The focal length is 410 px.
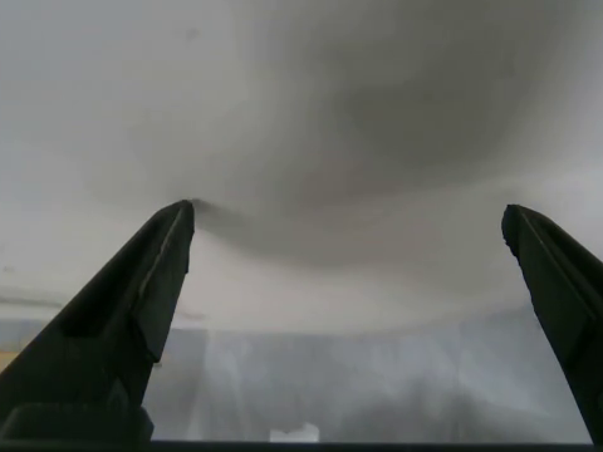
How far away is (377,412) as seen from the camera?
663mm

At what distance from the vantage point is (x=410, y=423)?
2.080 feet

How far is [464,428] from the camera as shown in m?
0.59

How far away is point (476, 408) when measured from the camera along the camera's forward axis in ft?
1.90

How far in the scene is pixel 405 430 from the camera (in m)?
0.64

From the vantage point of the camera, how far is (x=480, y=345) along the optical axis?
1.905 ft

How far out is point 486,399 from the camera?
57.0cm

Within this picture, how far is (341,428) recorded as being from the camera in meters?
0.70

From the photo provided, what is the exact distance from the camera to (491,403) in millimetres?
565
